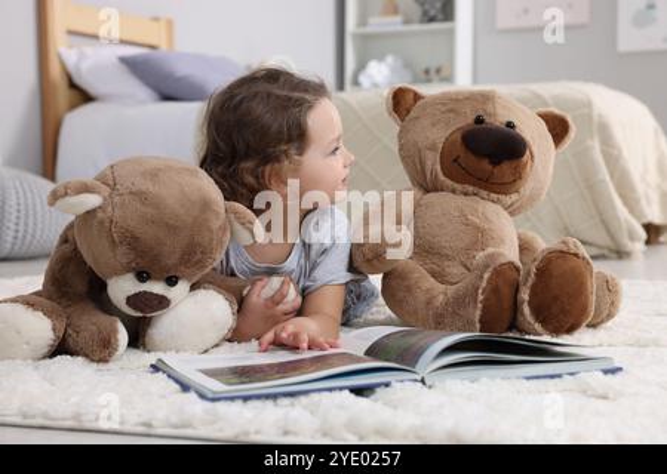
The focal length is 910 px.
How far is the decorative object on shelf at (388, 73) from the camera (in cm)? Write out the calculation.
Edges: (356, 81), (411, 71)
Actual size ~ 31.1 cm
Size in pixels = sqrt((411 - 356)**2 + (81 - 71)**2) = 56 px
Depth = focal length * actual size / size in pixels = 910 * 31.1 / 56 = 505.4 cm
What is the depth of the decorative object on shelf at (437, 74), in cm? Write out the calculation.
Edges: (421, 76), (451, 71)
Actual size ~ 16.9 cm
Size in pixels = sqrt((451 - 421)**2 + (76 - 71)**2) = 30 px
Depth = focal length * actual size / size in pixels = 910 * 16.9 / 30 = 512.6 cm
